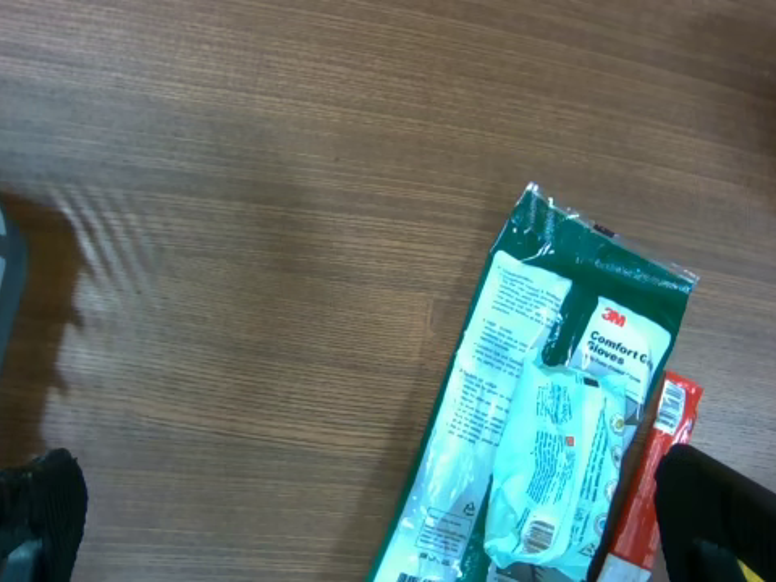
tool tip to the green package, distance please 10.3 inches
Along the approach vector, what's the offset from the TCP to the white-and-red packet? 7.9 inches
Give me the side offset to the white-and-red packet, measured from the fingertips. 7.4 inches to the right
